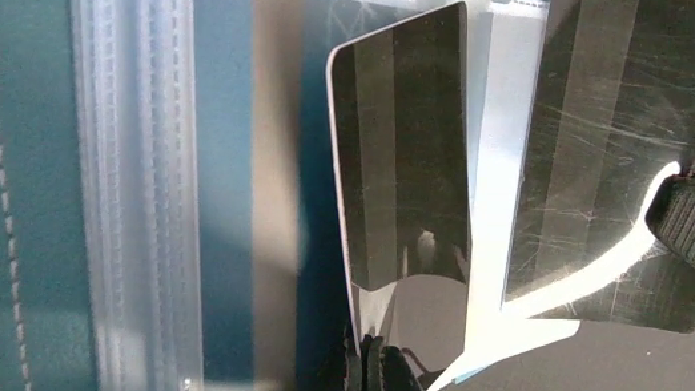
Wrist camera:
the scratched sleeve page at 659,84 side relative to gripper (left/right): right
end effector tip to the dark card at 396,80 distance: 2 inches
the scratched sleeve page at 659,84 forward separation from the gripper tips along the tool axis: 2 inches
